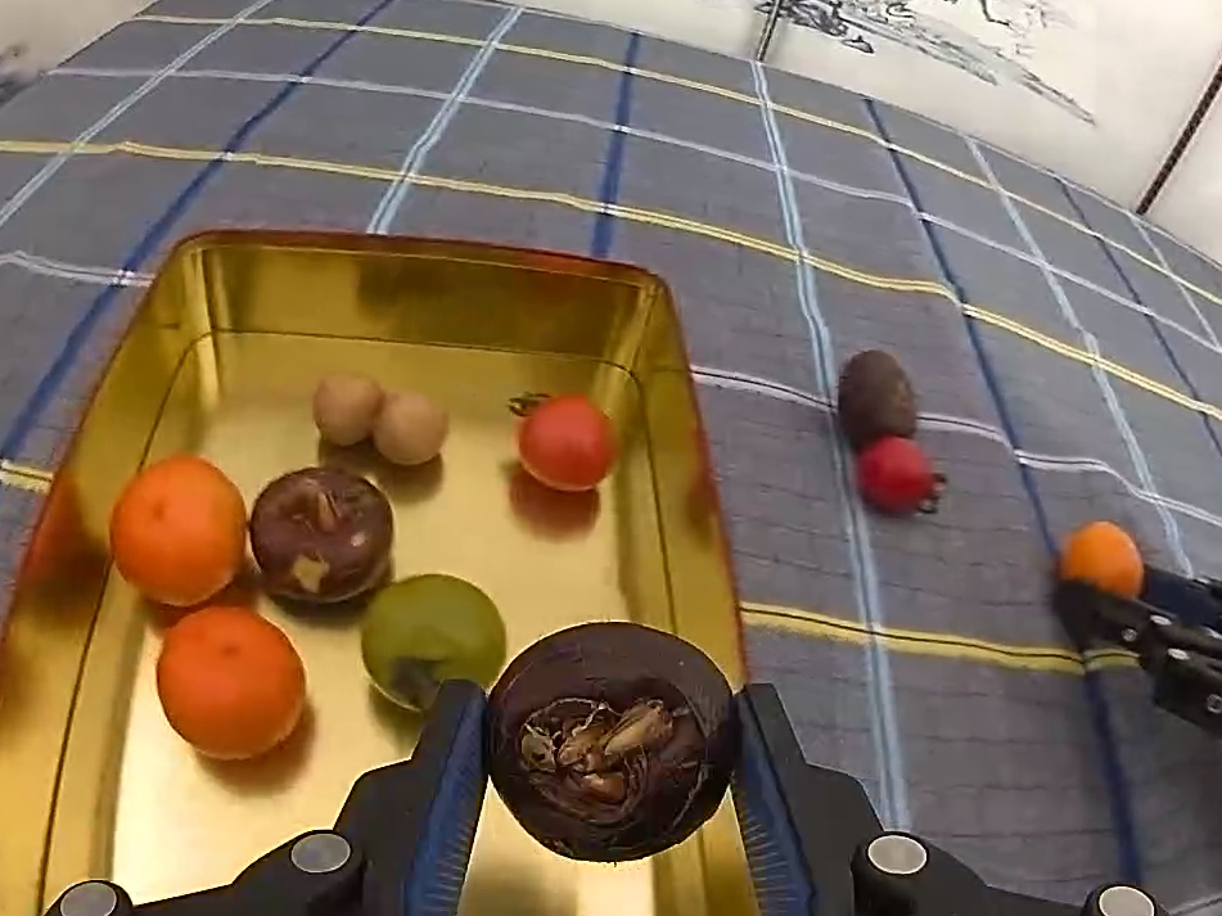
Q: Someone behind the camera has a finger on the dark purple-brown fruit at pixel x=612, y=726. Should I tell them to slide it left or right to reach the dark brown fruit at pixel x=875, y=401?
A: Right
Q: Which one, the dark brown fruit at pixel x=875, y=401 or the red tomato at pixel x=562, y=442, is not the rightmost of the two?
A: The red tomato
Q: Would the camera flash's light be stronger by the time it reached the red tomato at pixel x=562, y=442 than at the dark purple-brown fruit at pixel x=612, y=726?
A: No
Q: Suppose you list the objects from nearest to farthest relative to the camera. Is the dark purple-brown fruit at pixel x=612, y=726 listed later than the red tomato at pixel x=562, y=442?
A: No
